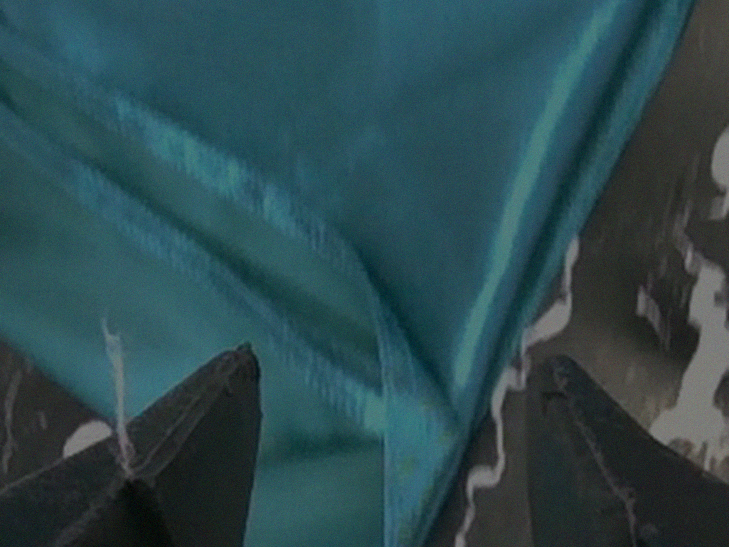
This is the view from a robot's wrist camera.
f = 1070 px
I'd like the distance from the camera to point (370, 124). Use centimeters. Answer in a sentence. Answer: Point (370, 124) lies at roughly 24.0 centimeters from the camera.
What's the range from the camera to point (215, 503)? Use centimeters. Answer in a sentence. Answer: Measured from the camera, point (215, 503) is 12.0 centimeters away.
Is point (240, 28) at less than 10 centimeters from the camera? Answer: no
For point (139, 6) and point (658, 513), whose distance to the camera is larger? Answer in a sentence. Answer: Between point (139, 6) and point (658, 513), the object deeper in the scene is point (139, 6).
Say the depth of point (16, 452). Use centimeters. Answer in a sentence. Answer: Point (16, 452) sits 31.0 centimeters from the camera.
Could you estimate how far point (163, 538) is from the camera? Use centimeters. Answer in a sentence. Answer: Along the camera's viewing axis, point (163, 538) is 9.7 centimeters out.
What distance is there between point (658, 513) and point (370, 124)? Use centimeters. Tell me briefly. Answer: Straight-line distance, point (658, 513) to point (370, 124): 16.4 centimeters.
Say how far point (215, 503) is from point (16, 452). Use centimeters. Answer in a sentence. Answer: The distance of point (215, 503) from point (16, 452) is about 20.9 centimeters.
